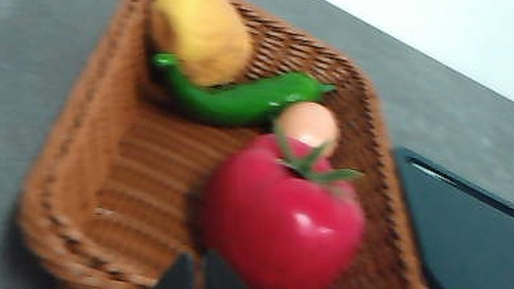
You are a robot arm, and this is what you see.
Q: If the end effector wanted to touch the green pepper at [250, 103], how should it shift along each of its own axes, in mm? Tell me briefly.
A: Move 33 mm right, 60 mm down and 285 mm forward.
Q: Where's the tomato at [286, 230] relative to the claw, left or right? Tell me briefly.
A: The tomato at [286, 230] lies to the gripper's right.
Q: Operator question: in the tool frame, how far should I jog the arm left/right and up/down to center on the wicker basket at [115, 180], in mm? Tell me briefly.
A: Move 47 mm left and 75 mm down.
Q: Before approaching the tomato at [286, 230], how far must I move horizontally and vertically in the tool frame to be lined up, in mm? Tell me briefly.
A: It's 38 mm right and 70 mm down.
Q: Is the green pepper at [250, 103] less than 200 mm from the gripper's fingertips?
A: No
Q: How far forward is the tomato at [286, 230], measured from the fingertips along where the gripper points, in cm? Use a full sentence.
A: Only counting the approach direction, the tomato at [286, 230] is forward of the fingertip plane by 13.6 cm.
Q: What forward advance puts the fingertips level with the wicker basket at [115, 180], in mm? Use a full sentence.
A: For the fingertips to be even with the wicker basket at [115, 180], the arm must advance 197 mm.
